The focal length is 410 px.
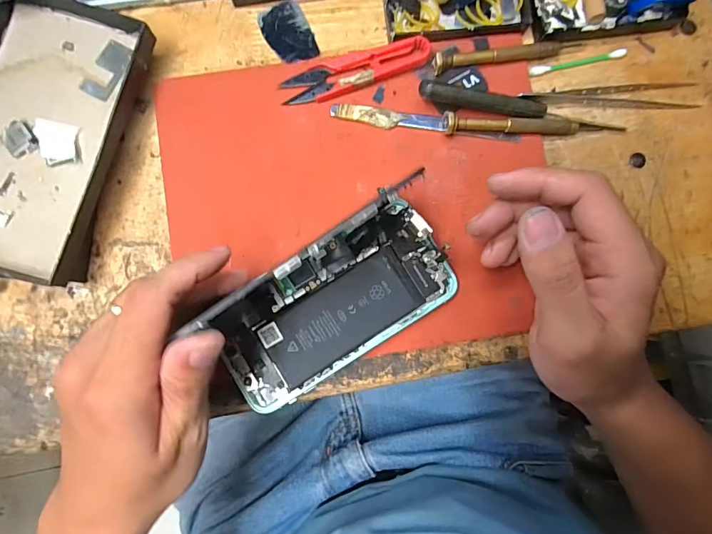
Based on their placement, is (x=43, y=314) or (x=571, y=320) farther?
(x=43, y=314)

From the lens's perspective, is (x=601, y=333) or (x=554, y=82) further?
(x=554, y=82)

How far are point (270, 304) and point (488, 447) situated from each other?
279mm

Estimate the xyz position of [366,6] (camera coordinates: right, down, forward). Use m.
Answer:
(0.007, -0.183, 0.288)

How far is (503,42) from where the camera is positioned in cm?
28.4

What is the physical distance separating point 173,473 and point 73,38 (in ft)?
0.89

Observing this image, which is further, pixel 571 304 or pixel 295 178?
pixel 295 178

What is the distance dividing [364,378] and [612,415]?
0.458 ft

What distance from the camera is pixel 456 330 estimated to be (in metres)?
0.26

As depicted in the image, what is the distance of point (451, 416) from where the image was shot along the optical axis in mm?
417

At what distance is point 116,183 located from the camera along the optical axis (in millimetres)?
271

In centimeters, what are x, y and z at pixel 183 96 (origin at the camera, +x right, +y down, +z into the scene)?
(-11.6, -11.5, 27.6)

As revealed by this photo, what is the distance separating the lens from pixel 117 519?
192mm

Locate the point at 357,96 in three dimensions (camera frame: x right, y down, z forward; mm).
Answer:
(1, -115, 278)

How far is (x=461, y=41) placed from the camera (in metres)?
0.28

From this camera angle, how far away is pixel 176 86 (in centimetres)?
27.7

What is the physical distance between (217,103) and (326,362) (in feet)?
0.61

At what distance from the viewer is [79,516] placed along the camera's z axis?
19.7 centimetres

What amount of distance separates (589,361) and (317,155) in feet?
0.65

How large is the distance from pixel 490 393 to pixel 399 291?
22.5 centimetres

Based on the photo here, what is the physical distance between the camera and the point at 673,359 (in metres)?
0.45
